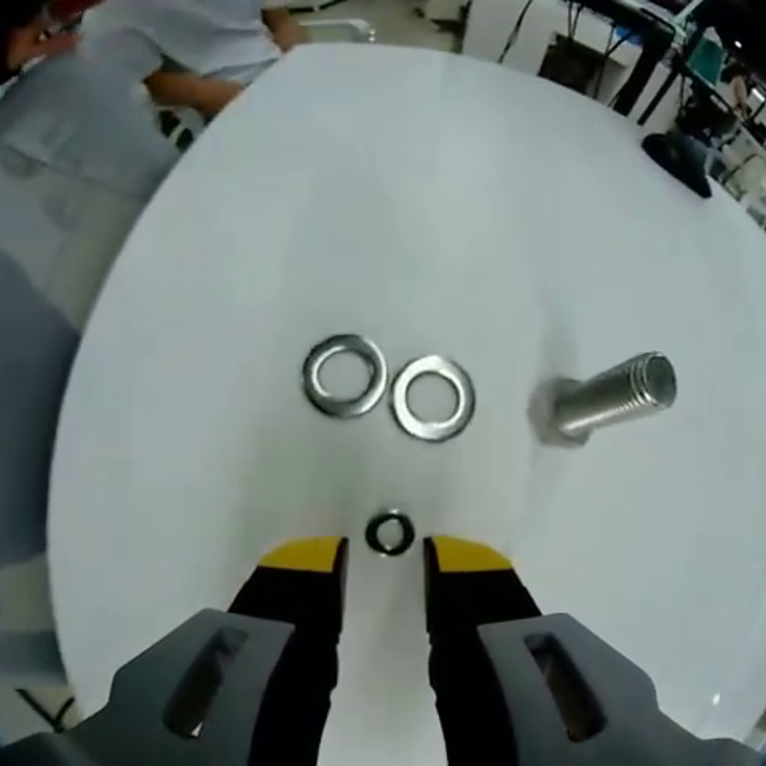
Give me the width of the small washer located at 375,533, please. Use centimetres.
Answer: 1.9 centimetres
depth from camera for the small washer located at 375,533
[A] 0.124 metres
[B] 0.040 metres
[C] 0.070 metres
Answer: [A] 0.124 metres
